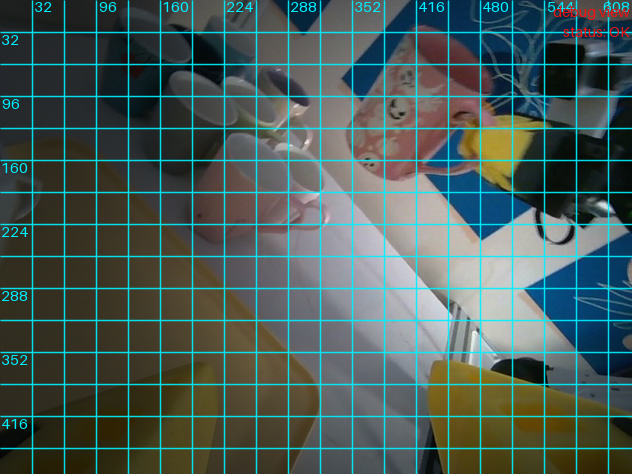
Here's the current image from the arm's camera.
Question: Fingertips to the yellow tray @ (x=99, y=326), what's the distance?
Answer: roughly 286 millimetres

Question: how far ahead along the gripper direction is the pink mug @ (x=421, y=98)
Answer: Roughly 262 millimetres.

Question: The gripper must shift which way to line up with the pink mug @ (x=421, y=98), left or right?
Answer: It's right for the pink mug @ (x=421, y=98).

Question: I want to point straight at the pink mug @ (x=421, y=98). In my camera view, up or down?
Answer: Head up to aim at the pink mug @ (x=421, y=98).

